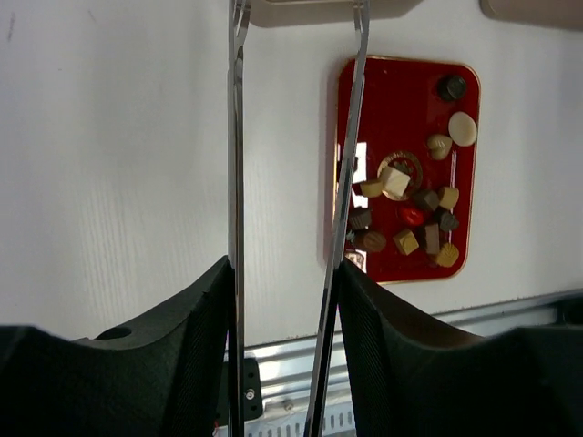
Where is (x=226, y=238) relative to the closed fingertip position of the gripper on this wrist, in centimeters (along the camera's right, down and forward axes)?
(-6.5, 0.0, 21.9)

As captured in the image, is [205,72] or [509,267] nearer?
[205,72]

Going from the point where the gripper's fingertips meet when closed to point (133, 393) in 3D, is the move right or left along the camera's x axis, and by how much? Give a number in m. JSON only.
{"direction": "left", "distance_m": 0.022}

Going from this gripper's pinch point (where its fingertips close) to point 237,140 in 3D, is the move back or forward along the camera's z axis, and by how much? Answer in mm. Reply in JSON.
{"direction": "forward", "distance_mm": 207}

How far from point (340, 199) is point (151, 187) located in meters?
0.19

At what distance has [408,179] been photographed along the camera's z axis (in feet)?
1.27

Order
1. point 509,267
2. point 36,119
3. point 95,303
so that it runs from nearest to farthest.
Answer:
point 36,119 < point 95,303 < point 509,267

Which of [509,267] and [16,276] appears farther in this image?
[509,267]

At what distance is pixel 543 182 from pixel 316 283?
0.32m

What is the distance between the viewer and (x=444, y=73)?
1.274ft

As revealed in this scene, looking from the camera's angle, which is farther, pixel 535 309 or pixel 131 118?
pixel 535 309

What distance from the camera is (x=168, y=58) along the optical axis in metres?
0.33

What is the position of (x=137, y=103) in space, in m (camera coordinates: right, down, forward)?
(-0.145, -0.110, 0.333)

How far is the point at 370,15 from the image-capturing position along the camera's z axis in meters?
0.36

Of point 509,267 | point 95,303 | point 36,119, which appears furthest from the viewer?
point 509,267

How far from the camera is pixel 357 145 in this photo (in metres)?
0.38

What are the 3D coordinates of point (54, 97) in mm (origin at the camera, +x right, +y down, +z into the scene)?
(-214, -110, 317)

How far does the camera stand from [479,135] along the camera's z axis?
417 millimetres

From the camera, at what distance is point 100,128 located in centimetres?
32.9

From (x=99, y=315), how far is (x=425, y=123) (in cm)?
39.9

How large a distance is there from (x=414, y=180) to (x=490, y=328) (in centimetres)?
22.8

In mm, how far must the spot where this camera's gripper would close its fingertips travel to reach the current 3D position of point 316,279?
254

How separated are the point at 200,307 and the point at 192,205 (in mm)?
278

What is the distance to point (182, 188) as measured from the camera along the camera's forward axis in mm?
352

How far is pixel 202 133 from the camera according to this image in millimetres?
349

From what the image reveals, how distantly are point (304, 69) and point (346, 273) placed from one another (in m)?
0.29

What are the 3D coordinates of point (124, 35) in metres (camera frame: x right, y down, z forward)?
(-0.153, -0.169, 0.322)
